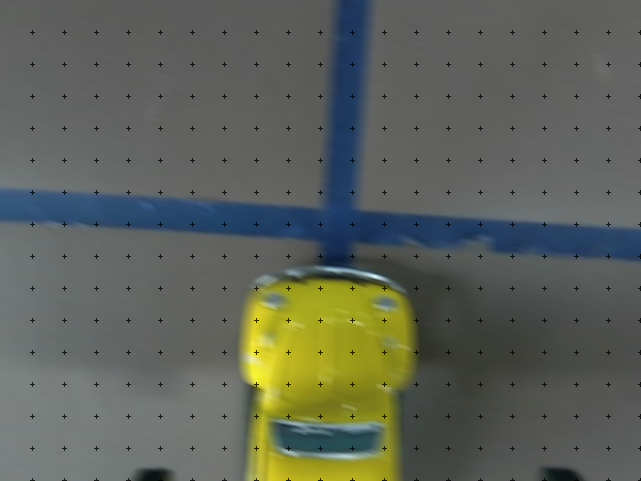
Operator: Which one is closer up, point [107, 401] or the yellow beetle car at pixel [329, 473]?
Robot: the yellow beetle car at pixel [329, 473]
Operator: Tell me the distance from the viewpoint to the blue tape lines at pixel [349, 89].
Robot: approximately 0.182 meters
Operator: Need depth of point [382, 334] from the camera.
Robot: approximately 0.165 meters
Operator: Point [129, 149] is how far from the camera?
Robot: approximately 0.182 meters
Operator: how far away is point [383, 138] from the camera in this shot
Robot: approximately 0.184 meters
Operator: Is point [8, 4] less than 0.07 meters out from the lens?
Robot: no
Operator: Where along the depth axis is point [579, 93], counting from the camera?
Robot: approximately 0.184 meters
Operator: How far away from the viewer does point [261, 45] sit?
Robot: approximately 0.180 meters
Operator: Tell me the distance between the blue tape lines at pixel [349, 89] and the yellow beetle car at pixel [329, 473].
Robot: approximately 0.107 meters
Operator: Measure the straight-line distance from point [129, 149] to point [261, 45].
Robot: approximately 0.049 meters
